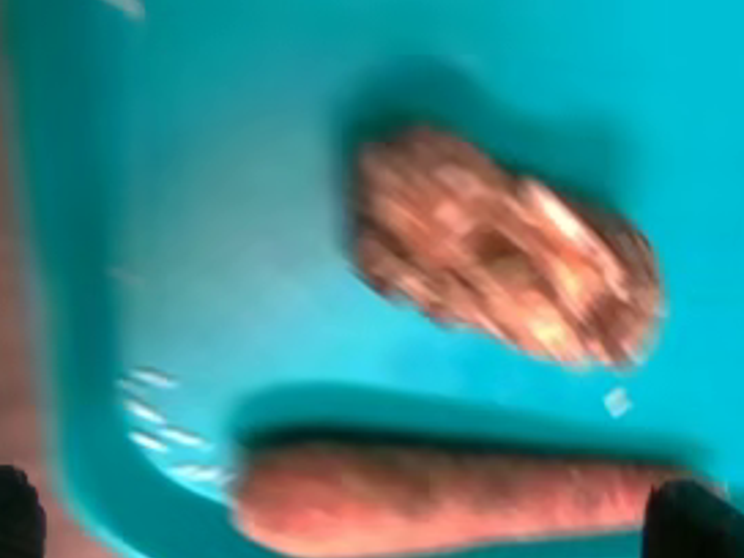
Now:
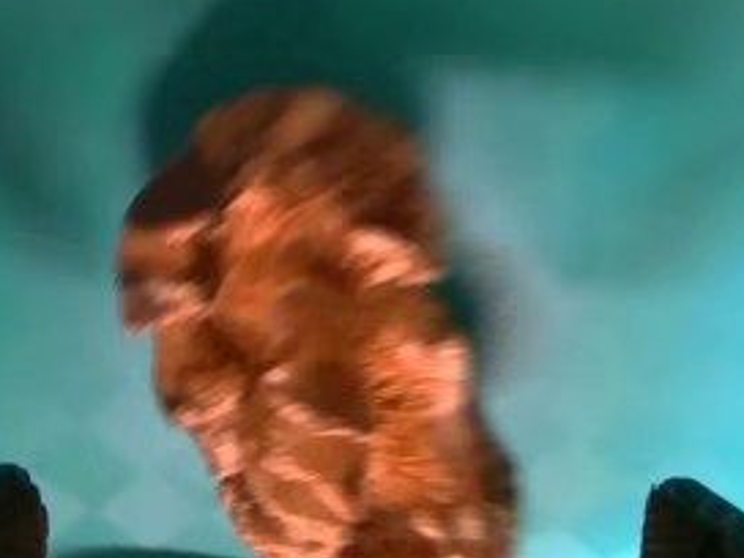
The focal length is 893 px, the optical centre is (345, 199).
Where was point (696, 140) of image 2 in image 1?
[683, 99]
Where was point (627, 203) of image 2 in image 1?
[643, 137]
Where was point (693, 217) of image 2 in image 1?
[679, 145]
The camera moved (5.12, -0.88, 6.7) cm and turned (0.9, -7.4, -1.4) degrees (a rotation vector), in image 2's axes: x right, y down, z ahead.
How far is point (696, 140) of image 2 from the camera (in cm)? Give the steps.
Same point in image 1: (683, 99)
Lens distortion: small
With the camera's turn undone = (683, 99) rotated by (-0.9, 7.4, 1.4) degrees = (824, 118)
Shift in x = 824 - 696 = 128 px
Pixels from centre = 824 - 345 = 479 px
Depth = (focal length × move right - pixels from centre × move ahead) / shift = (893 × 5.12 - 479 × 6.7) / 128 = (4572.16 - 3209.3) / 128 = 1362.86 / 128 = 10.6 cm
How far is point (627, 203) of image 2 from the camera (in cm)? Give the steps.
Same point in image 1: (643, 137)
Lens distortion: small
With the camera's turn undone = (643, 137) rotated by (-0.9, 7.4, 1.4) degrees = (779, 157)
Shift in x = 779 - 627 = 152 px
Pixels from centre = 779 - 345 = 434 px
Depth = (focal length × move right - pixels from centre × move ahead) / shift = (893 × 5.12 - 434 × 6.7) / 152 = (4572.16 - 2907.8) / 152 = 1664.36 / 152 = 10.9 cm
